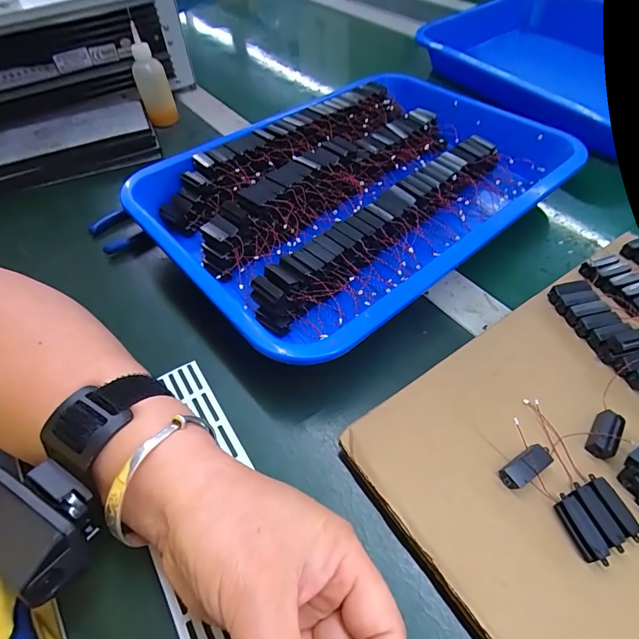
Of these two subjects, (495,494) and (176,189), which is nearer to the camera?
(495,494)

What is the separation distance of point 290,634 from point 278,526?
0.034 meters

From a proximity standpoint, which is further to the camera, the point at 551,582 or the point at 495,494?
the point at 495,494

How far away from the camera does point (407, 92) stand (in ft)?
1.515

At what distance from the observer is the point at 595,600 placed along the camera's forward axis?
181mm

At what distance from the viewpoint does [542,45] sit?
23.86 inches

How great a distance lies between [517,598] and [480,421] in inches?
3.40

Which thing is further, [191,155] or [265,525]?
[191,155]

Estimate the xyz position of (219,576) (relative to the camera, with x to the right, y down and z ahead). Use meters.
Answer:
(-0.036, 0.093, 0.144)

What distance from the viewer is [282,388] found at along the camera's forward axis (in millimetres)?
277

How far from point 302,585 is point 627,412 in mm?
208

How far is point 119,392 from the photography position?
205 mm

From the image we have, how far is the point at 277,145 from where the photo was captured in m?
0.382

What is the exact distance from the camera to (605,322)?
26.9 centimetres

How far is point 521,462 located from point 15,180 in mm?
549

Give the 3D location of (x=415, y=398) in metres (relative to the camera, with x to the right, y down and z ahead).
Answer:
(0.059, 0.049, 0.246)

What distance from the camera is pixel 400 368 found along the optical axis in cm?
28.1

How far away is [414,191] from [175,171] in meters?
0.218

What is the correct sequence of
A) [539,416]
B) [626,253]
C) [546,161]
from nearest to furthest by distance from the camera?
[539,416]
[626,253]
[546,161]

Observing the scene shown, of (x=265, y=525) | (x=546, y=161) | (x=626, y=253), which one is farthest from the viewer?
(x=546, y=161)

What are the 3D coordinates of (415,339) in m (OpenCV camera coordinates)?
(0.071, 0.015, 0.293)

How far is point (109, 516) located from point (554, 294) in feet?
1.000

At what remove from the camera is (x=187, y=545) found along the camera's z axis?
154 millimetres
